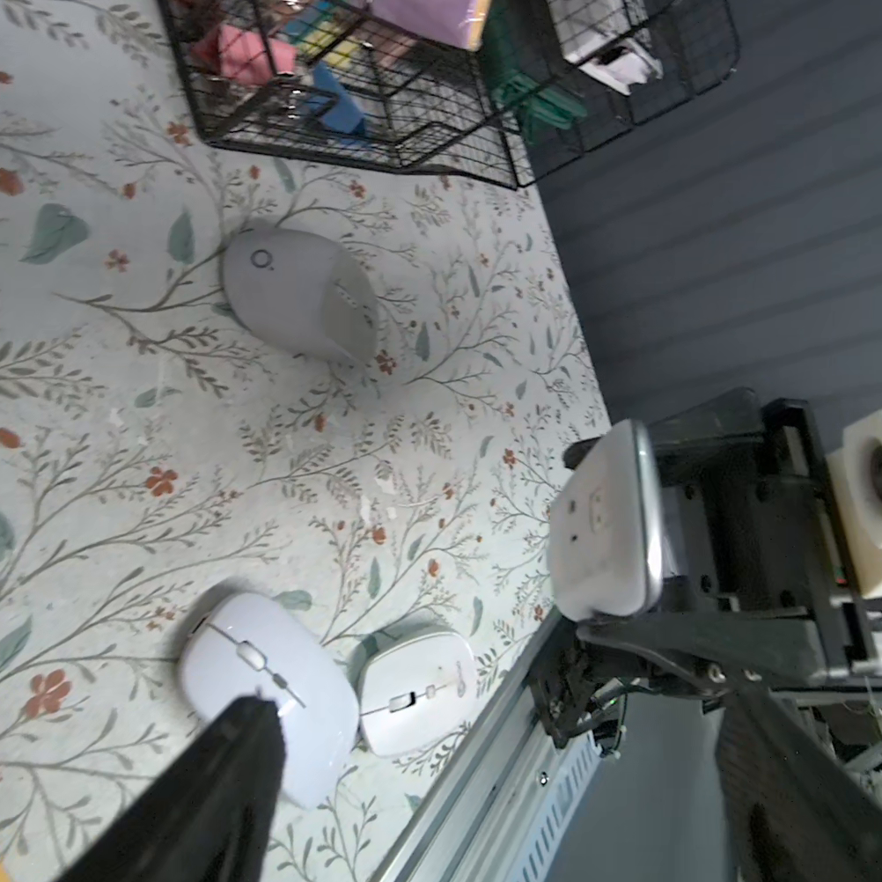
The correct sideways move for the gripper to avoid the held mouse near (604,537) is to the left.
direction to move the pale grey mouse near (304,292) to reach the held mouse near (604,537), left or right: right
toward the pale grey mouse near (304,292), the camera-relative depth direction for the held mouse near (604,537): farther
The answer for where the pale grey mouse near (304,292) is vertically in the image relative to the held mouse near (604,537) is up.
